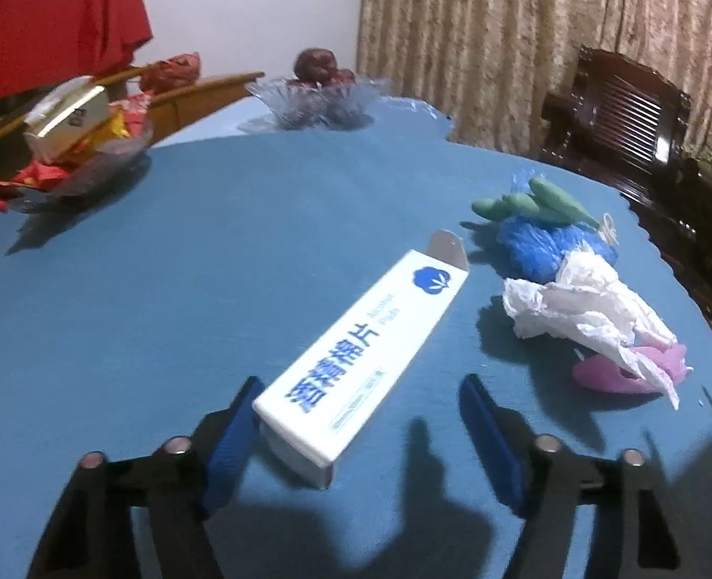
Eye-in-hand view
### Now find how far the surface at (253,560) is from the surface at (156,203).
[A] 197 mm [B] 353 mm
[B]

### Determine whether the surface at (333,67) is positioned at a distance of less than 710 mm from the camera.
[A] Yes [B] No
[A]

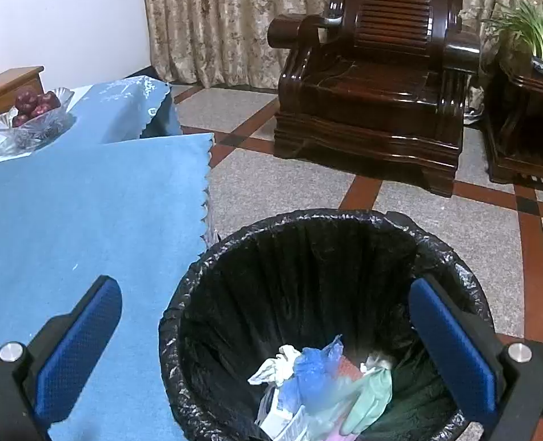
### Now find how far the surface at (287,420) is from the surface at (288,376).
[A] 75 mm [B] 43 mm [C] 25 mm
[A]

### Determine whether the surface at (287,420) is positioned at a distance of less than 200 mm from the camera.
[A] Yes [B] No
[B]

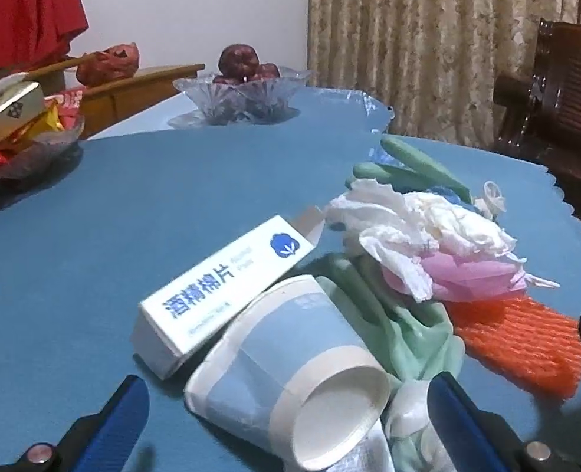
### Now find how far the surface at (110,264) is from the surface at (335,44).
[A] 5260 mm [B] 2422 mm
[B]

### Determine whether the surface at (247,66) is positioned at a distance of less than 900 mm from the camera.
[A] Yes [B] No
[A]

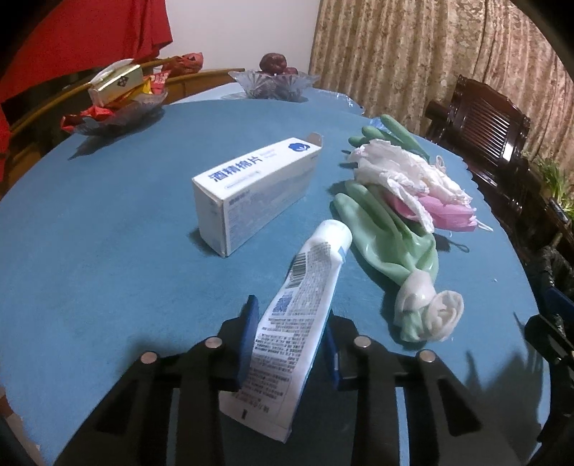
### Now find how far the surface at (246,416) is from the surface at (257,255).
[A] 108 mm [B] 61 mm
[A]

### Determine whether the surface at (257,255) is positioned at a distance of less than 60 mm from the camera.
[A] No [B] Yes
[A]

